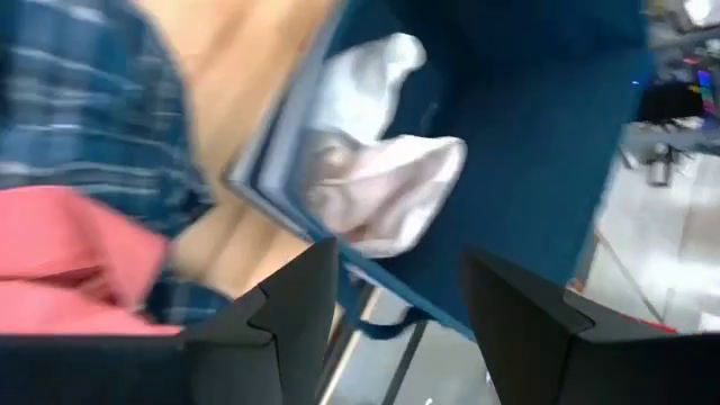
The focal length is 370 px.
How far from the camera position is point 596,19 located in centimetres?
39.9

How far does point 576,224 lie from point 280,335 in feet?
1.228

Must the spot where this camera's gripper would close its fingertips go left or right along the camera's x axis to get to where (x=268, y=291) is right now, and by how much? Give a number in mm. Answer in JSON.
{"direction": "left", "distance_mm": 29}

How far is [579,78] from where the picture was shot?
17.19 inches

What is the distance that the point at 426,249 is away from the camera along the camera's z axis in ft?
1.512

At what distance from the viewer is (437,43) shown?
52.4 cm

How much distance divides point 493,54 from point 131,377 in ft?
1.814

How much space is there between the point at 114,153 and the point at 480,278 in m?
0.213

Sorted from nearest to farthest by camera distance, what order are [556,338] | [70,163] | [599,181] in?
[556,338] < [70,163] < [599,181]

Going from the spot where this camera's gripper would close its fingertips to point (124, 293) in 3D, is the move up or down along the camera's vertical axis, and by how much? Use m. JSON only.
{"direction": "down", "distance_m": 0.033}

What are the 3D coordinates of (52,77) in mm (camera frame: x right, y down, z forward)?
(-152, -63, 179)

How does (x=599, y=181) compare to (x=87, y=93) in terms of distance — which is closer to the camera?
(x=87, y=93)

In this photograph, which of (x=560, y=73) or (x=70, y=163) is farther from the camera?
(x=560, y=73)

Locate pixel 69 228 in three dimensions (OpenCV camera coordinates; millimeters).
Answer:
(-155, 13, 193)

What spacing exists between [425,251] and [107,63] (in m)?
0.370

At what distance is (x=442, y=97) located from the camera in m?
0.570

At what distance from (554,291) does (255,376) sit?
5.7 cm

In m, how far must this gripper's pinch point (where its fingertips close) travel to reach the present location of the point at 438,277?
0.335

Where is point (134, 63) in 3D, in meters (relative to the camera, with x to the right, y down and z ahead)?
(-0.128, -0.080, 0.207)

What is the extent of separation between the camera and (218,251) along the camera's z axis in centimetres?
40.1

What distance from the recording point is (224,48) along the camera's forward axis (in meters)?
0.393

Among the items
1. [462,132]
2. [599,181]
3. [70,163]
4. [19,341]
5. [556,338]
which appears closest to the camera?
[19,341]

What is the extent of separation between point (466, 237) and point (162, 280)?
1.061ft

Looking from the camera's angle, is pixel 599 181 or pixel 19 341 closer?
pixel 19 341

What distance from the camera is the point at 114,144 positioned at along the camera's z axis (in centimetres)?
20.7

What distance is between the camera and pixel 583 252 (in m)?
0.345

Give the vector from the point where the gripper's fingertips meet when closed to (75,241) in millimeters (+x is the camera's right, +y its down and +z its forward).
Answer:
(-165, 2, 88)
